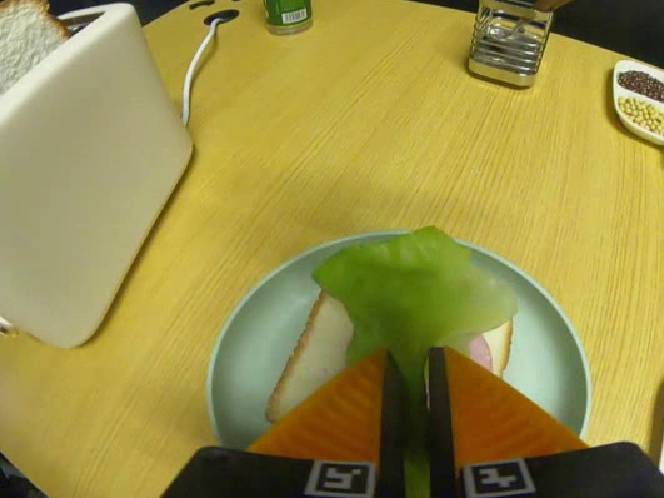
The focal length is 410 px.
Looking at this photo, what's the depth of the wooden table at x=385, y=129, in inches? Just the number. 13.7
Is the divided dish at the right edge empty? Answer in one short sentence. No, it has small dark and yellowish pieces in it.
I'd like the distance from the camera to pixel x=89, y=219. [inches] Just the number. 9.3
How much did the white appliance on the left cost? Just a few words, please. Can't tell from the photo.
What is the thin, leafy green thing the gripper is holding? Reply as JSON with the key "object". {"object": "lettuce leaf"}
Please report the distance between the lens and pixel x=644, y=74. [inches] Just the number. 13.8
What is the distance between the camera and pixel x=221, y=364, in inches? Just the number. 8.5
